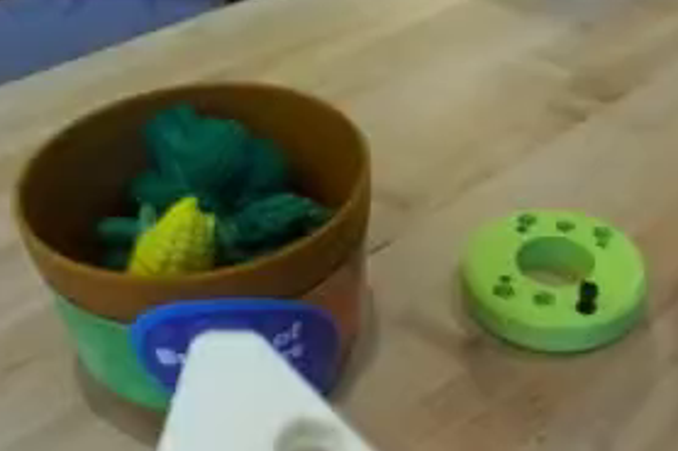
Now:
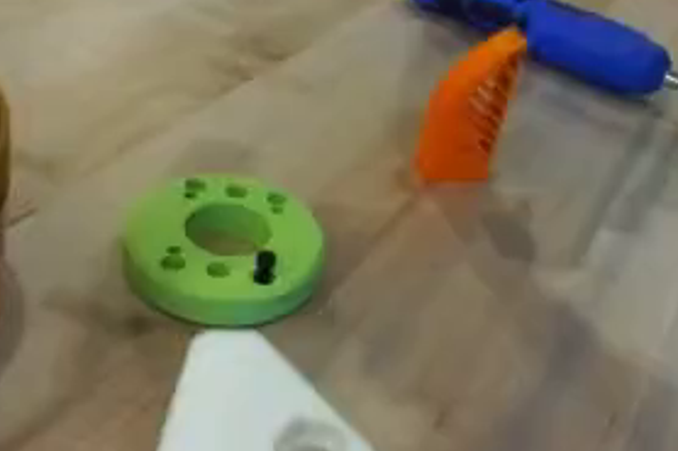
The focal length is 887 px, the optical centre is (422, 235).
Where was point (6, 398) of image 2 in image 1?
[362, 400]
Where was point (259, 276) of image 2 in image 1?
[582, 306]
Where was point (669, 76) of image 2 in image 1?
out of view
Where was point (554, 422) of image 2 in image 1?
out of view
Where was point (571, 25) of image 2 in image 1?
out of view
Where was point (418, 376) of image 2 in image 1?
out of view
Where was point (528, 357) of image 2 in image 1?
out of view
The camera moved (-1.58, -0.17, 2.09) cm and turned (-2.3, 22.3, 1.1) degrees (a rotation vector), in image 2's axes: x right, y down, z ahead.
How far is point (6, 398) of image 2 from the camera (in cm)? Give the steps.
Same point in image 1: (362, 400)
Lens distortion: small
Without the rotation = (362, 400) rotated by (2.3, -22.3, -1.1) degrees = (-9, 384)
Shift in x = -9 − 6 = -15 px
Pixels from centre = -9 − 422 = -431 px
Depth = (focal length × move right − pixels from centre × move ahead) ÷ shift = (887 × (-1.58) − (-431) × 2.09) ÷ (-15) = (-1401.46 − (-900.79)) ÷ (-15) = -500.67 ÷ (-15) = 33.4 cm
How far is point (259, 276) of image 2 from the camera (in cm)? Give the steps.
Same point in image 1: (582, 306)
Lens distortion: small
Without the rotation = (582, 306) rotated by (2.3, -22.3, -1.1) degrees = (233, 270)
Shift in x = 233 − 259 = -26 px
Pixels from centre = 233 − 422 = -189 px
Depth = (focal length × move right − pixels from centre × move ahead) ÷ shift = (887 × (-1.58) − (-189) × 2.09) ÷ (-26) = (-1401.46 − (-395.01)) ÷ (-26) = -1006.45 ÷ (-26) = 38.7 cm
